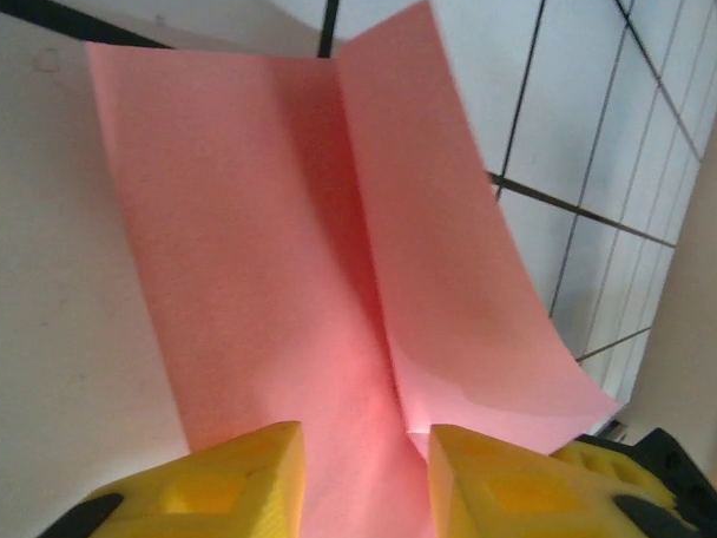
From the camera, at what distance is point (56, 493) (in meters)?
0.083

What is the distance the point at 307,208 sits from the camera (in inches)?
4.34

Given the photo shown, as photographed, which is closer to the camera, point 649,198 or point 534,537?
point 534,537

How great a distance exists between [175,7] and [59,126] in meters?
0.028

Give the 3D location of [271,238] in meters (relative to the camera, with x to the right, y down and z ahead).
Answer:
(-0.019, -0.007, 0.105)

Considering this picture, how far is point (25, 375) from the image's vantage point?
2.94 inches

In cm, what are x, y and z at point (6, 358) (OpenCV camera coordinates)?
(-5.5, 1.4, 7.2)

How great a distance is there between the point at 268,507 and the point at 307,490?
7.8 cm

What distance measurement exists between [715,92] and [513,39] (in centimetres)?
48.4

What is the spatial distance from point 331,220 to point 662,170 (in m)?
0.389

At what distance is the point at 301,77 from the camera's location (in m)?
0.100

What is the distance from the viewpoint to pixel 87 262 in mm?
78

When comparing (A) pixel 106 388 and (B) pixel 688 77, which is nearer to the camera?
(A) pixel 106 388

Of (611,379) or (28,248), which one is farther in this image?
(611,379)

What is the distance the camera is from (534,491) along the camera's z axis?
0.237 ft

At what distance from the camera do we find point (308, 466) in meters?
0.131

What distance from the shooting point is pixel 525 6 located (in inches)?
6.39

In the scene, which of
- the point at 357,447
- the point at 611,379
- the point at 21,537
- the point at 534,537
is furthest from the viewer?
the point at 611,379

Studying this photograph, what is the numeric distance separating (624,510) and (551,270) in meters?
0.203

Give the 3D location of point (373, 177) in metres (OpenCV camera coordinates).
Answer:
(0.004, -0.022, 0.112)

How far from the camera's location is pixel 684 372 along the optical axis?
59.3 centimetres

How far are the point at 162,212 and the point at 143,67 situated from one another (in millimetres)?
24

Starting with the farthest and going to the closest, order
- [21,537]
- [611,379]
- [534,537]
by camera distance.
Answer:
[611,379] → [21,537] → [534,537]
